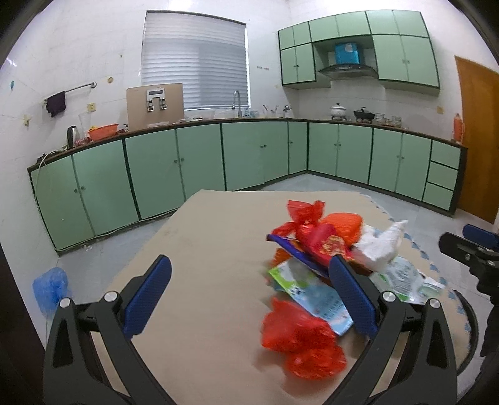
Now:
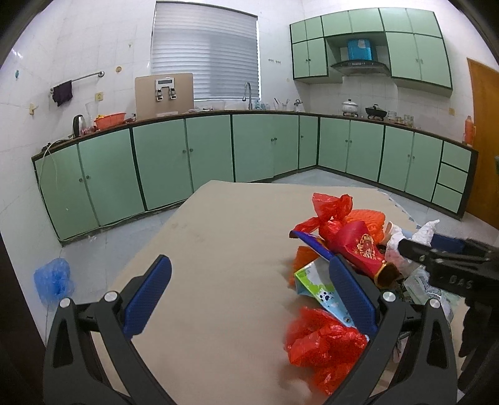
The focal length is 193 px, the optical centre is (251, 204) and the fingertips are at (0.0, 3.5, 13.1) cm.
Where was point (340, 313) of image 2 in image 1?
[310, 306]
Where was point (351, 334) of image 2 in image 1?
[316, 322]
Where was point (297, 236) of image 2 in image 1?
[273, 239]
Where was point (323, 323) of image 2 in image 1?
[293, 313]
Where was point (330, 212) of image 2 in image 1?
[303, 217]
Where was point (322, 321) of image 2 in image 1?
[292, 312]
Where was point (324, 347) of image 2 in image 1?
[291, 334]
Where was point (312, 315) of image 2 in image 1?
[283, 307]
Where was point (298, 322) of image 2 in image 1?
[272, 314]
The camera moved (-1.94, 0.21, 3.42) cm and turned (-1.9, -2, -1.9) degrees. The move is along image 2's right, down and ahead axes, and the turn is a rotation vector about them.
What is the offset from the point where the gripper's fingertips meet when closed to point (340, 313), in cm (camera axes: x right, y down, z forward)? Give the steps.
Match in image 1: (310, 306)
Lens distortion: too large to triangulate
Estimated depth ~ 15.2 cm
Right of the camera ~ 8.7 cm
Down from the camera ~ 10.8 cm
Offset = (right, down, depth) - fingertips = (8.7, 10.8, 15.2) - (0.0, 3.5, 13.1) = (8.7, 7.3, 2.1) cm
Between the fingers? no
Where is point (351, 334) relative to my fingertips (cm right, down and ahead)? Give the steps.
Match in image 1: (316, 322)
Lens distortion: too large to triangulate
Estimated depth ~ 11.6 cm
Right of the camera ~ 8.3 cm
Down from the camera ~ 10.7 cm
Offset = (right, down, depth) - fingertips = (8.3, 10.7, 11.6) - (0.0, 3.5, 13.1) = (8.3, 7.2, -1.5) cm
Between the fingers? no
